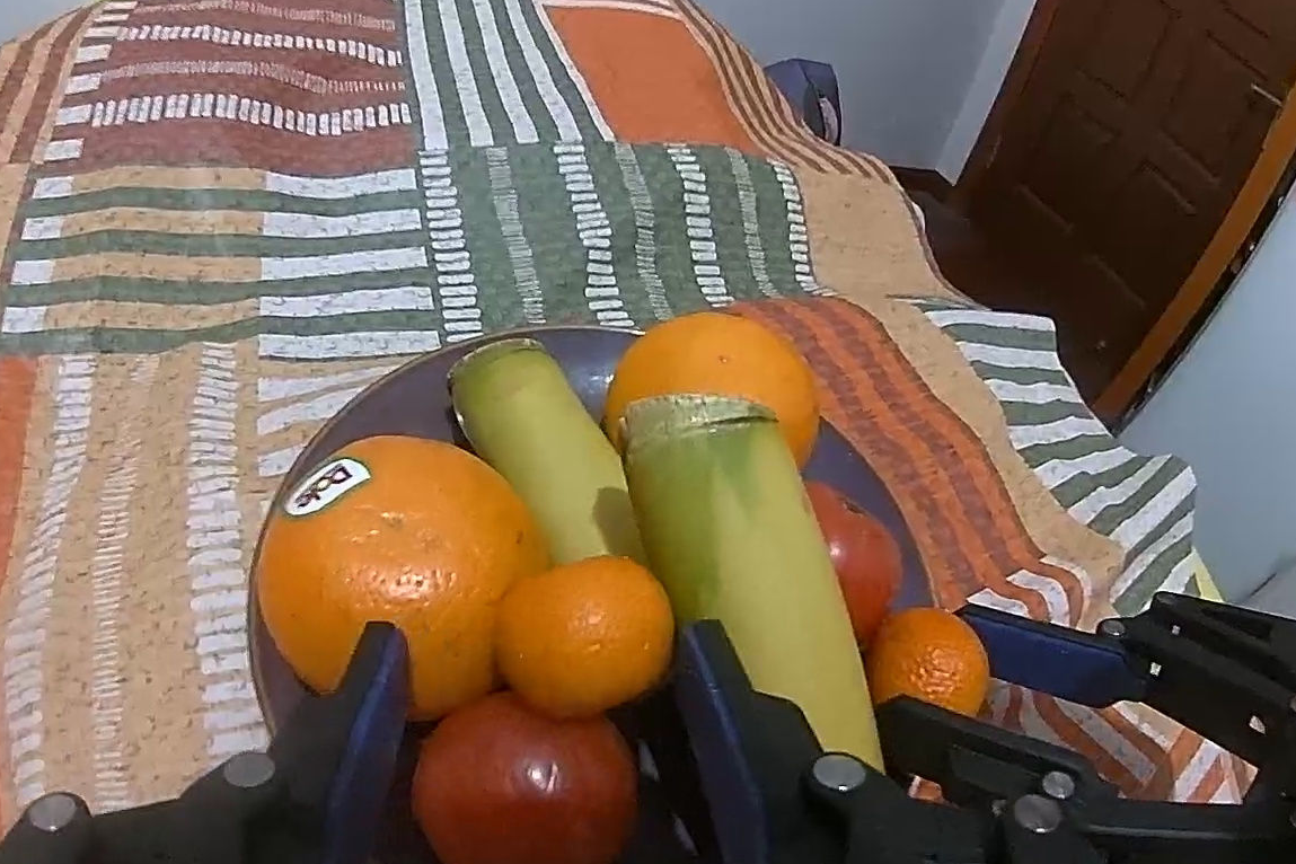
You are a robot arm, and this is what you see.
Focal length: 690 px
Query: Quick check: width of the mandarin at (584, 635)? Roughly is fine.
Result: 0.03 m
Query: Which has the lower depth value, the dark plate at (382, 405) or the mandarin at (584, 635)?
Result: the mandarin
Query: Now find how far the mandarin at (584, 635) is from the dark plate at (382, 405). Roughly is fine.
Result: 0.12 m
